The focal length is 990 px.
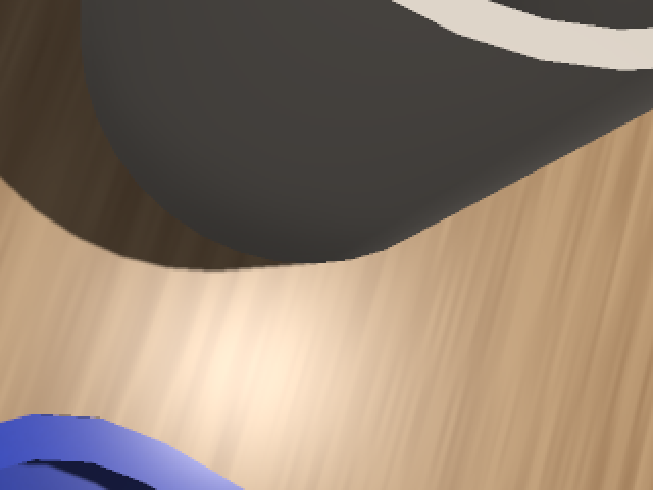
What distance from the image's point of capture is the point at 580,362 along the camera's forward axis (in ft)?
0.553

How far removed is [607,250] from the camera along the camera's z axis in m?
0.173

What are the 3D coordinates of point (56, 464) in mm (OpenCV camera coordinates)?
(-39, 32, 142)

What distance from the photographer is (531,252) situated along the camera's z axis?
0.170 m

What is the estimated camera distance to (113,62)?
12.3 cm

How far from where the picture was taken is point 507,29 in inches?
2.71

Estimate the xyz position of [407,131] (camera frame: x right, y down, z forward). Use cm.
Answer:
(0.7, -1.0, 8.8)

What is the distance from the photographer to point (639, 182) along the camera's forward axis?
0.177 metres

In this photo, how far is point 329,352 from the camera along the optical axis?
0.519 ft

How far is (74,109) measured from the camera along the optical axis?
155 millimetres

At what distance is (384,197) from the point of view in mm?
111
